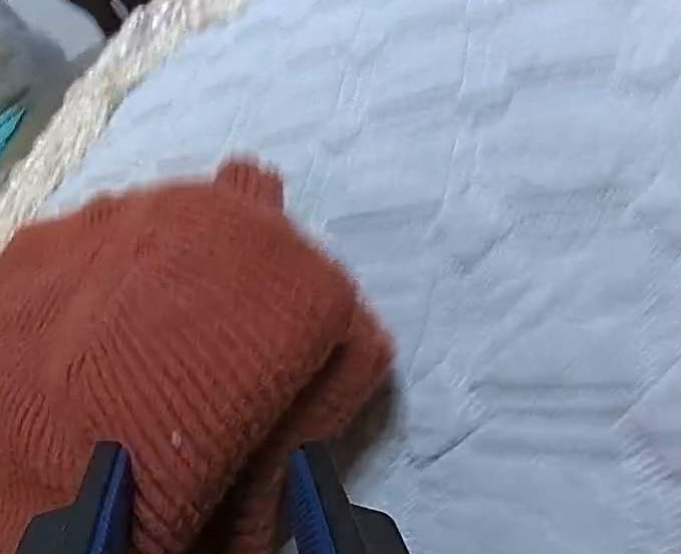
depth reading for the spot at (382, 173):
8.5 inches
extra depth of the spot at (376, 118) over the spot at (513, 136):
1.7 inches
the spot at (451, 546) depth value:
4.9 inches
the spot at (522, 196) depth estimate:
7.0 inches
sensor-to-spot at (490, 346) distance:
6.0 inches
